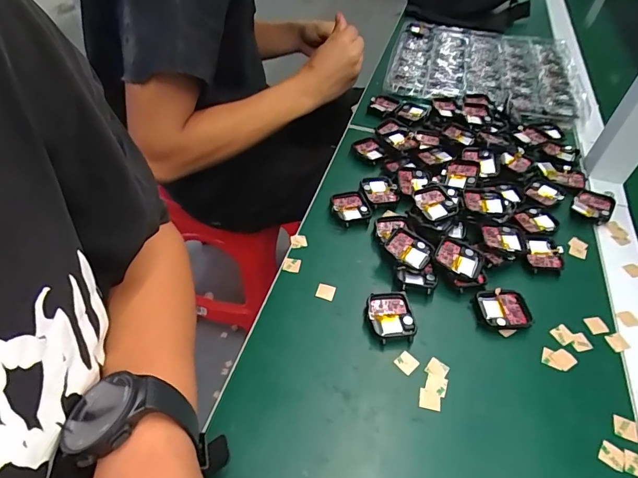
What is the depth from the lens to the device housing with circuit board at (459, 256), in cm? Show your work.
Opposite edges: (437, 247), (481, 271)
True span parallel to the image plane ≈ 4.7 cm
Apparent span = √((481 - 437)² + (271 - 247)²) = 50 px
Focal length ≈ 420 px
Distance from the camera = focal length × true span / apparent span = 420 × 4.7 / 50 = 39.5 cm
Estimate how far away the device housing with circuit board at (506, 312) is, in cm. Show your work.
Opposite edges: (474, 309), (529, 310)
True span parallel to the image plane ≈ 4.8 cm
Apparent span = √((529 - 474)² + (310 - 309)²) = 55 px
Distance from the camera = focal length × true span / apparent span = 420 × 4.8 / 55 = 36.7 cm
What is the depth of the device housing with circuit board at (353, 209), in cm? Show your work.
Opposite edges: (330, 210), (371, 210)
True span parallel to the image plane ≈ 4.3 cm
Apparent span = 371 - 330 = 41 px
Distance from the camera = focal length × true span / apparent span = 420 × 4.3 / 41 = 44.0 cm
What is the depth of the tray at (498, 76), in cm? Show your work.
Opposite edges: (388, 63), (586, 94)
True span parallel to the image plane ≈ 31.9 cm
Apparent span = √((586 - 388)² + (94 - 63)²) = 200 px
Distance from the camera = focal length × true span / apparent span = 420 × 31.9 / 200 = 67.0 cm
